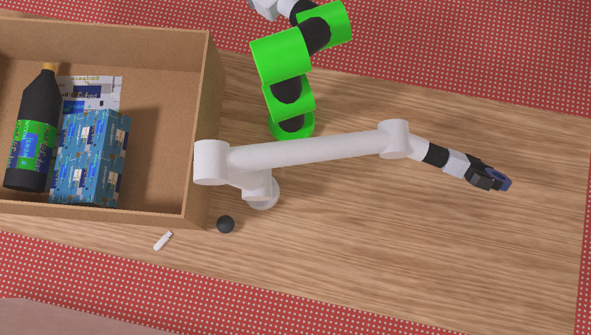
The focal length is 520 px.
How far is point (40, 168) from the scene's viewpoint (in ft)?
3.986

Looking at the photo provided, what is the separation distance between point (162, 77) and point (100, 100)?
0.163 meters

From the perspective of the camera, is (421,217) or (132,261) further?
(132,261)

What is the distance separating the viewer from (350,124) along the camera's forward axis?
1.282 meters

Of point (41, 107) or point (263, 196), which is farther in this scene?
point (41, 107)

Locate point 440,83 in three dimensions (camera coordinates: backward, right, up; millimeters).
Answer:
(-2162, 598, 347)

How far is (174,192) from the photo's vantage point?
125.4cm

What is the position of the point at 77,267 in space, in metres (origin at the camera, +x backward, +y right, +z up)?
(-2.036, -0.848, -0.388)

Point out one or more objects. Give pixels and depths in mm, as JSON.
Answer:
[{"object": "box", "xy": [90, 159], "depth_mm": 1160}, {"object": "ball", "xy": [225, 224], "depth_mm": 1193}, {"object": "bottle", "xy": [34, 133], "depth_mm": 1212}, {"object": "plug", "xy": [162, 241], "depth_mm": 1222}]

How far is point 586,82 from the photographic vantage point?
2.142 metres

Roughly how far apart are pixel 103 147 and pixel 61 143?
14.9 cm

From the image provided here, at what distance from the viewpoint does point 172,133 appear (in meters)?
1.289

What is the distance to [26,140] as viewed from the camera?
3.951 feet

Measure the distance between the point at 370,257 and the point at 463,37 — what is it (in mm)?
1360

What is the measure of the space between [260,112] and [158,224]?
0.364m

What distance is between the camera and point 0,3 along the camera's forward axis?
231.4 centimetres

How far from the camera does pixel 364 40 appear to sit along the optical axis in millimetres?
2217

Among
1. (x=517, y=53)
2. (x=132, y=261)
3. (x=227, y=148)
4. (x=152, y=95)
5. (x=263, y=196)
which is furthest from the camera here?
(x=517, y=53)
